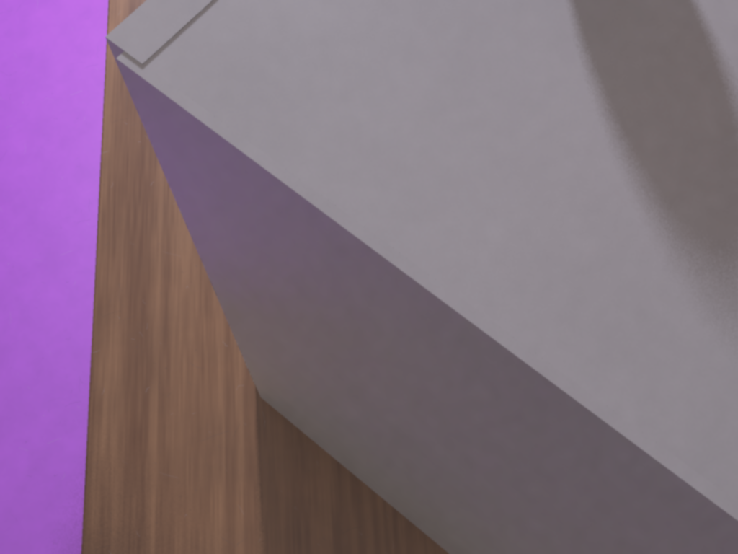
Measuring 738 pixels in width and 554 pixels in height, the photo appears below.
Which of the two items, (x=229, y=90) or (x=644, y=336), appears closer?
(x=644, y=336)

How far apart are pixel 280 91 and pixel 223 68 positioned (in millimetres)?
21

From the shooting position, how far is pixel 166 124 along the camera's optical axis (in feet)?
1.020

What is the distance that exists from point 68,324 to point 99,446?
97.0 centimetres

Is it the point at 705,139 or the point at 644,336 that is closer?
the point at 644,336

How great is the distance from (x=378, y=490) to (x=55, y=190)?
1.229 m

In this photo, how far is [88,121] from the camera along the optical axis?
1.719m

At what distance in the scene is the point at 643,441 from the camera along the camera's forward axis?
9.63 inches

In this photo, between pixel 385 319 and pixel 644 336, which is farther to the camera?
pixel 385 319

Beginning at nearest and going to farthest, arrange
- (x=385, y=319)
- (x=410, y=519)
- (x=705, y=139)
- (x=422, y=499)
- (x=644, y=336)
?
(x=644, y=336)
(x=705, y=139)
(x=385, y=319)
(x=422, y=499)
(x=410, y=519)

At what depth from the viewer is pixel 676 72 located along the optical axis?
290 mm

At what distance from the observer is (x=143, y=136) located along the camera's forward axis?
0.746m

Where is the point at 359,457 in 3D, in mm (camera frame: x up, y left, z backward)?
(-111, 6, -566)

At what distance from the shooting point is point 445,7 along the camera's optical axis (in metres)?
0.301

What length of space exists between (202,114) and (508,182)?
0.096 metres

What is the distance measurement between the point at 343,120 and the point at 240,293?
0.171 m

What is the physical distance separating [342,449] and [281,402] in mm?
55

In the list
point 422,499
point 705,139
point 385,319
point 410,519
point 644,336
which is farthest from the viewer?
point 410,519

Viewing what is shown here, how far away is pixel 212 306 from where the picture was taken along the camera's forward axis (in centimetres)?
68.8

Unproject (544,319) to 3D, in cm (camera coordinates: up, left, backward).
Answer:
(-1.2, -4.9, -25.8)

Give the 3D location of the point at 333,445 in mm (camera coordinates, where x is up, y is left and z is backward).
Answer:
(-110, 23, -601)

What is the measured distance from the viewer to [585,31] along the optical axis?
0.297m

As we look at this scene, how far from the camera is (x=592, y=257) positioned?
26.6 cm
